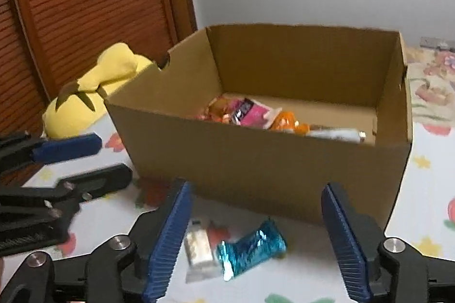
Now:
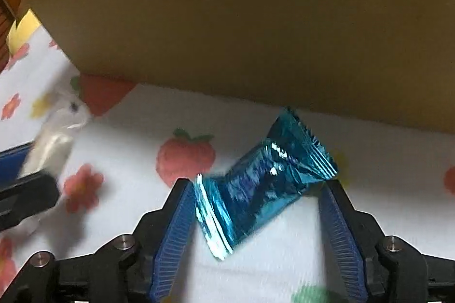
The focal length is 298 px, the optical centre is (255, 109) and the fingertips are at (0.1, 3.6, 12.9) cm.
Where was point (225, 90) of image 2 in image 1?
[236, 202]
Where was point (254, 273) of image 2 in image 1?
[245, 288]
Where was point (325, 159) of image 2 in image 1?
[283, 239]
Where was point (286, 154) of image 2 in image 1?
[266, 236]
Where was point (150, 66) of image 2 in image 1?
[189, 178]
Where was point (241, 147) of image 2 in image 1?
[244, 232]
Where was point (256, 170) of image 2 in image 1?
[251, 242]
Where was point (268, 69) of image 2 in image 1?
[259, 196]
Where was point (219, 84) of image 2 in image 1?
[234, 199]
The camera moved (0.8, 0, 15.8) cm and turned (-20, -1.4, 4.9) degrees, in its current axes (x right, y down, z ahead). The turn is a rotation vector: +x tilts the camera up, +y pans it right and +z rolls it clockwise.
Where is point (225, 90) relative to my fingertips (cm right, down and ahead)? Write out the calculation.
In image 1: (236, 202)
Lens distortion: small
Without the rotation = (236, 202) rotated by (20, 1.4, -4.9) degrees = (247, 96)
Parallax in x = 247 - 225 = 22 px
Pixels from centre = 247 - 255 = -8 px
Depth = (focal length × move right - pixels from centre × move ahead) / parallax = (298 × 0.8 - (-8) × 15.8) / 22 = (238.4 - (-126.4)) / 22 = 364.8 / 22 = 16.6 cm
Right of the camera = (x - centre x) × depth / focal length = (225 - 255) × 16.6 / 298 = -1.7 cm
Down from the camera = (y - centre y) × depth / focal length = (90 - 109) × 16.6 / 298 = -1.1 cm
From the fingertips = (right, down, depth) - fingertips = (-1.7, -1.1, 16.6) - (0.1, 3.6, 12.9) = (-1.8, -4.7, 3.7) cm
Would closing now pinch that exact spot? no
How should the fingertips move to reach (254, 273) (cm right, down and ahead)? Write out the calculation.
In image 1: (245, 288)
Lens distortion: too large to triangulate
Depth ≈ 11.3 cm
Right of the camera ≈ 0.0 cm
Down from the camera ≈ 7.0 cm
From the fingertips = (right, down, depth) - fingertips = (0.0, 7.0, 11.3) - (0.1, 3.6, 12.9) = (-0.1, 3.4, -1.6) cm
Would closing now pinch that exact spot? no
